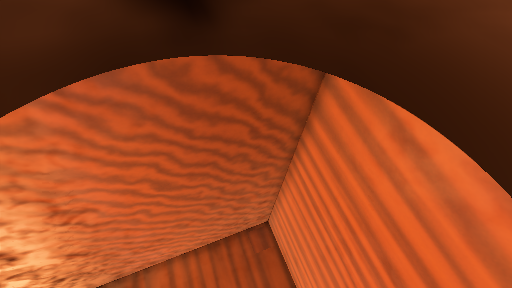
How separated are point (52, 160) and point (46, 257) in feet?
1.064

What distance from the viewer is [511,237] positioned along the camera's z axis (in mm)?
206

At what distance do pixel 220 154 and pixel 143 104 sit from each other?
0.582ft

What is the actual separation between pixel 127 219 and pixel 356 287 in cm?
45.0

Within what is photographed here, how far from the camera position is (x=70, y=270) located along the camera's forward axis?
599mm

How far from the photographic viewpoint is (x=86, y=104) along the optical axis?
0.265m

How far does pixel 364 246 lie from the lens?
1.325 ft

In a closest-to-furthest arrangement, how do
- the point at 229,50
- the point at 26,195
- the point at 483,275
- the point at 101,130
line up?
1. the point at 229,50
2. the point at 483,275
3. the point at 101,130
4. the point at 26,195

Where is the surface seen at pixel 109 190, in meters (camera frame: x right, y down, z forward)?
(-0.230, 0.073, 0.403)

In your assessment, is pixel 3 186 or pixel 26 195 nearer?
pixel 3 186

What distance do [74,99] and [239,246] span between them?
755 mm

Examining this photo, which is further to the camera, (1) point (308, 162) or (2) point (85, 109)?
(1) point (308, 162)

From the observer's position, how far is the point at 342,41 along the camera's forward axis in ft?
0.069

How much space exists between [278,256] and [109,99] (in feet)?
2.559

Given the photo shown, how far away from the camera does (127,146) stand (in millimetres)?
339

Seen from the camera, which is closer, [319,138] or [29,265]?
[319,138]

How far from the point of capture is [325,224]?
0.511 metres

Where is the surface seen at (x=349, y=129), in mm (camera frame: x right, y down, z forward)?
(131, -20, 360)

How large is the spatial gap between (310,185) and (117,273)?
639 millimetres

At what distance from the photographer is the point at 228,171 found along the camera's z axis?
1.664ft

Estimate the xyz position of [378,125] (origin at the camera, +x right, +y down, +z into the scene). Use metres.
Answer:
(0.147, -0.022, 0.307)

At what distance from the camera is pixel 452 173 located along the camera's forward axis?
0.237m

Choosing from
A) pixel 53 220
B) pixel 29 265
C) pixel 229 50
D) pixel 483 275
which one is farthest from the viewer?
pixel 29 265
